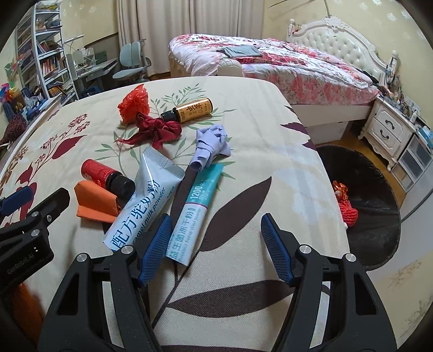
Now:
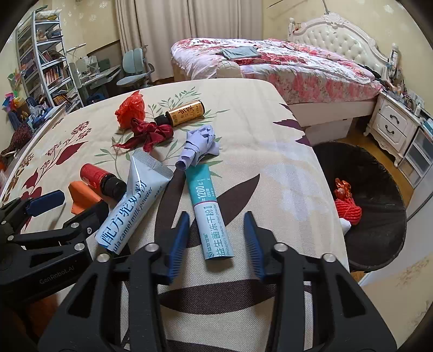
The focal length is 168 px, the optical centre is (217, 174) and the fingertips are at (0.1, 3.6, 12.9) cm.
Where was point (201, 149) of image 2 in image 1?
[215, 149]
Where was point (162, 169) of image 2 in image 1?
[174, 168]
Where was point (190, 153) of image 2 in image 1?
[206, 153]
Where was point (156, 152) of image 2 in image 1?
[164, 150]
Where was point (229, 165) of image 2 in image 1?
[241, 166]
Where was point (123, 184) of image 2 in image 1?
[131, 183]
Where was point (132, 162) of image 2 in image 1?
[142, 160]
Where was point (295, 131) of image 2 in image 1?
[302, 135]
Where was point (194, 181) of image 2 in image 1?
[207, 182]
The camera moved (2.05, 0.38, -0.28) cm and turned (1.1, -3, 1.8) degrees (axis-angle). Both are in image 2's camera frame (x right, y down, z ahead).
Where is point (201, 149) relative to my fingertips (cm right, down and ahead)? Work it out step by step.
In image 1: (215, 149)
Lens distortion: small
Corrected for the turn = (215, 149) rotated by (-1.1, 3, -1.8) degrees = (223, 152)
Disparity in x = 223 - 201 = 22 px
Pixels from centre = 223 - 217 = 6 px
Depth = (focal length · move right - pixels from centre · move ahead) / disparity = (168 · 2.05 - 6 · (-0.28)) / 22 = (344.4 - (-1.68)) / 22 = 346.08 / 22 = 15.7 cm
Right of the camera = (x - centre x) · depth / focal length = (201 - 217) · 15.7 / 168 = -1.5 cm
Down from the camera = (y - centre y) · depth / focal length = (149 - 174) · 15.7 / 168 = -2.3 cm
From the fingertips = (right, down, depth) - fingertips = (-1.5, -2.3, 15.7) - (0.1, 3.6, 12.9) = (-1.6, -5.9, 2.8) cm
Is that point where the fingertips would close? no
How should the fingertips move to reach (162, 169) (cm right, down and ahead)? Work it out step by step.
In image 1: (174, 168)
Lens distortion: small
Corrected for the turn = (174, 168) rotated by (-1.1, 3, -1.8) degrees = (183, 172)
Disparity in x = 183 - 162 = 21 px
Pixels from centre = 183 - 217 = -34 px
Depth = (focal length · move right - pixels from centre · move ahead) / disparity = (168 · 2.05 - (-34) · (-0.28)) / 21 = (344.4 - 9.52) / 21 = 334.88 / 21 = 15.9 cm
Right of the camera ≈ -5.4 cm
Down from the camera ≈ -0.6 cm
From the fingertips = (right, down, depth) - fingertips = (-5.4, -0.6, 15.9) - (0.1, 3.6, 12.9) = (-5.5, -4.2, 3.0) cm
Is that point where the fingertips would close? no
